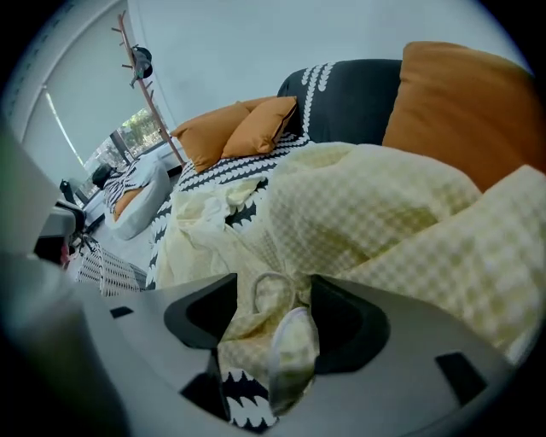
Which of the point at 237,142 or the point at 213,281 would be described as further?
the point at 237,142

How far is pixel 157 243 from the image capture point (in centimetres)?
23.7

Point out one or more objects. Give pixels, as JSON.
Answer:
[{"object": "checked garment", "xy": [400, 213]}]

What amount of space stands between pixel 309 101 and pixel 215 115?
336 mm

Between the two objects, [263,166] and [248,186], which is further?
[263,166]

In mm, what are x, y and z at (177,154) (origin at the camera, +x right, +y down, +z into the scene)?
(-818, -501, 870)

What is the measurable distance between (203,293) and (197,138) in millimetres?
458

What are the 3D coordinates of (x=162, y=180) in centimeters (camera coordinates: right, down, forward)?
(-99.2, -30.2, 90.8)

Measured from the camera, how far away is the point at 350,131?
251 millimetres

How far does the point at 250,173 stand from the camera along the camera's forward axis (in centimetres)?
31.8

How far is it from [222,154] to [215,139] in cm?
5.7

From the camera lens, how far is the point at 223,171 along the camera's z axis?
1.151 feet

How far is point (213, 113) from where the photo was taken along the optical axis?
38.3 cm

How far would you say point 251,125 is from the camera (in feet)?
1.161

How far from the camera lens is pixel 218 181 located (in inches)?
12.64

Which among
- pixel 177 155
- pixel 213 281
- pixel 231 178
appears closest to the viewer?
pixel 213 281

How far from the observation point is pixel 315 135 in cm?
39.7

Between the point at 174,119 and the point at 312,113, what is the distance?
145.7 cm
